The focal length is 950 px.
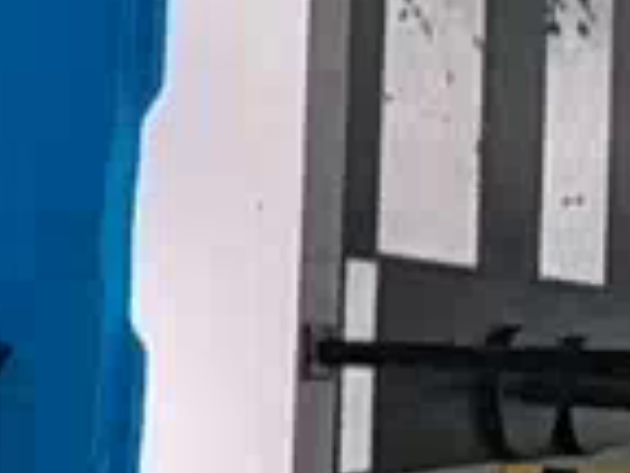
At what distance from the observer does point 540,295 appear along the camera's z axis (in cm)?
252.9

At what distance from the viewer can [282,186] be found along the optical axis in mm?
497

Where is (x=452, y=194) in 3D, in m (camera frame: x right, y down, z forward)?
(0.289, -0.088, 2.202)

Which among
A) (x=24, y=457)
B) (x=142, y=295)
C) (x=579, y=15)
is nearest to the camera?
(x=24, y=457)

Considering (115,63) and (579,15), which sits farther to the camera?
(579,15)

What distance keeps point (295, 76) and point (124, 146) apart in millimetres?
200

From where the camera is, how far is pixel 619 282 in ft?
9.646

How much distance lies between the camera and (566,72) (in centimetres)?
268.4

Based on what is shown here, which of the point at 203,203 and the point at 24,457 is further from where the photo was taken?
the point at 203,203

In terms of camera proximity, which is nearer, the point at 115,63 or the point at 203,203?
the point at 115,63

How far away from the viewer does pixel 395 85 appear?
203.2 centimetres

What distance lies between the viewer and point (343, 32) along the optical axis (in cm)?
188.9

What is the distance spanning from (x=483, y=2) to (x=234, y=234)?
198.5 centimetres

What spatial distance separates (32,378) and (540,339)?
2.305m

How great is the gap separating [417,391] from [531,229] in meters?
0.634

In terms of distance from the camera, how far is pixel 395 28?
2.038 metres

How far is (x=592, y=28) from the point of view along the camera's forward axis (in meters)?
2.826

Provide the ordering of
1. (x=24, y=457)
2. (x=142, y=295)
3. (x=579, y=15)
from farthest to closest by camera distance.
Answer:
(x=579, y=15)
(x=142, y=295)
(x=24, y=457)

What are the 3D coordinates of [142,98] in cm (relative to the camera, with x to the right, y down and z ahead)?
(-6.0, -4.7, 32.6)

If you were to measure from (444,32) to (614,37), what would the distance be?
0.959 meters

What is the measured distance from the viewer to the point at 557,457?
2.429 metres

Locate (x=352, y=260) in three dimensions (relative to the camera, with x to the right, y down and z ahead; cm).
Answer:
(6.2, 4.9, 188.9)
